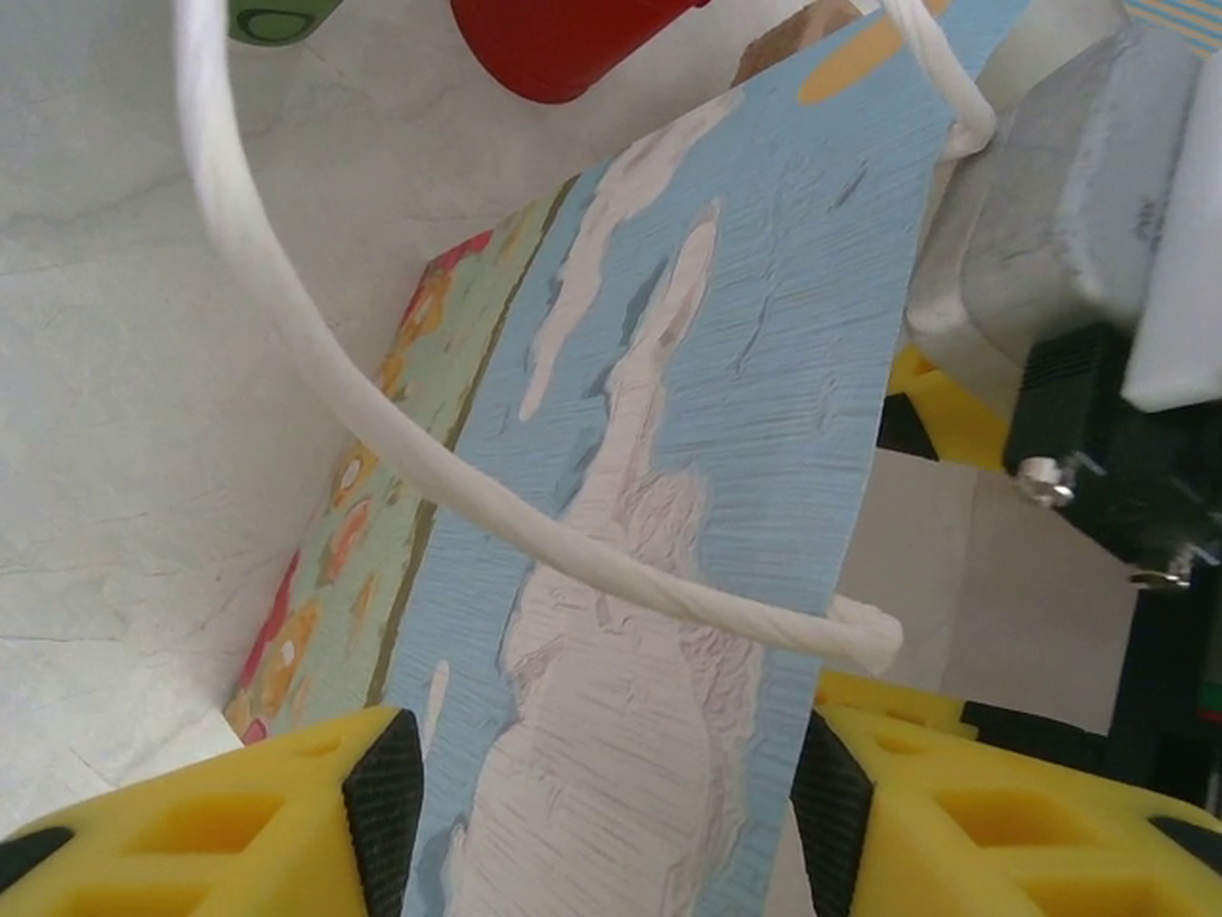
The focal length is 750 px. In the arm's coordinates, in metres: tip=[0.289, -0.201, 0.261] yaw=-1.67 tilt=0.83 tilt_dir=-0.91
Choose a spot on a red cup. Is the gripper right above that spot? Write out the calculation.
Red cup: at (564, 39)
Spot straight below the gripper: (202, 598)
Offset right in the picture ≈ 0.125 m
Offset up in the picture ≈ 0.242 m
Picture right, in the arm's axes = (cos(yaw), sin(yaw)) = (cos(-1.67), sin(-1.67)) = (-0.099, -0.995)
Picture up, in the arm's axes = (-sin(yaw), cos(yaw)) = (0.995, -0.099)
Move = offset right · picture right + offset up · picture up = 0.125 · (-0.099, -0.995) + 0.242 · (0.995, -0.099) = (0.228, -0.148) m
New position = tip + move = (0.289, -0.201) + (0.228, -0.148) = (0.517, -0.349) m
Distance to move = √(0.228² + (-0.148)²) = 0.272 m
Lined up (within 0.02 m)? 0.272 ≥ 0.02, so no
